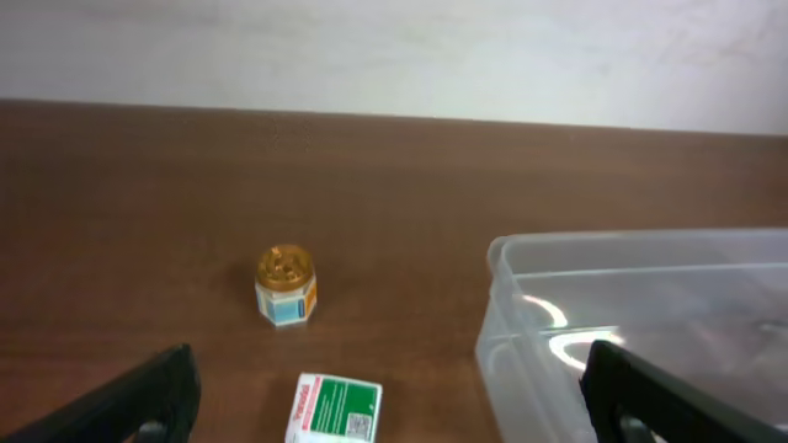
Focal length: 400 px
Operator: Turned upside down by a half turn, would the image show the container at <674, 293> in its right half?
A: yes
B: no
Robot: B
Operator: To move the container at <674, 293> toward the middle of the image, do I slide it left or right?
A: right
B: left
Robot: B
